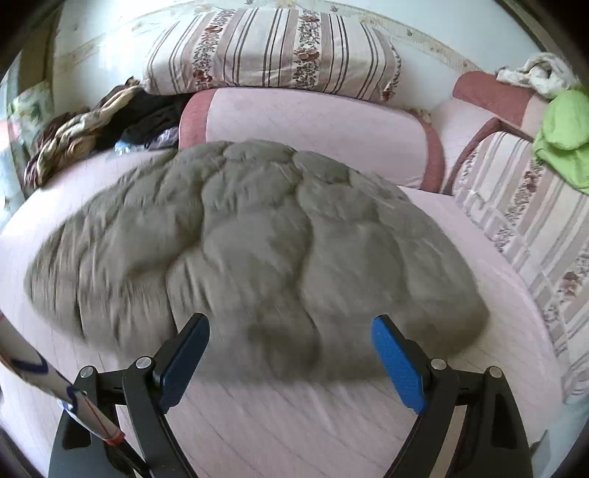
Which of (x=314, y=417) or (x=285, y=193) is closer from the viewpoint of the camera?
(x=314, y=417)

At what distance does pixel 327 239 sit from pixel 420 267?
9.9 centimetres

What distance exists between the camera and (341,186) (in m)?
0.248

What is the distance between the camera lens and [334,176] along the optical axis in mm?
284

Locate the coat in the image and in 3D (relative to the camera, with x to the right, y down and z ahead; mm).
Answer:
(257, 239), at (-25, -10, 165)

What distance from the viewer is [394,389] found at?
0.182 m

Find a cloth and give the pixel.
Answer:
[563, 135]

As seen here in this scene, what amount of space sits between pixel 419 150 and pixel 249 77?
0.528m

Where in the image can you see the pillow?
(273,47)

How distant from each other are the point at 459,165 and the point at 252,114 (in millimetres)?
654

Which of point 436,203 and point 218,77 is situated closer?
point 218,77

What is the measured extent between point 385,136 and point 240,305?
23.88 inches

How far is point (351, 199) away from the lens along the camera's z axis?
231mm

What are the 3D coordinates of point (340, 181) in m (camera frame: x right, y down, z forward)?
(0.064, -0.096, 0.284)

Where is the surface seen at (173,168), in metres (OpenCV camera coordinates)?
(-0.138, -0.099, 0.225)

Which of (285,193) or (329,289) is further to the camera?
(285,193)

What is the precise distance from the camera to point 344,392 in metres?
0.180

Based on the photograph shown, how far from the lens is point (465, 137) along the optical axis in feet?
1.663

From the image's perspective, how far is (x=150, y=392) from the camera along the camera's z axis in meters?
0.054

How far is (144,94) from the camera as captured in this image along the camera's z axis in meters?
0.495
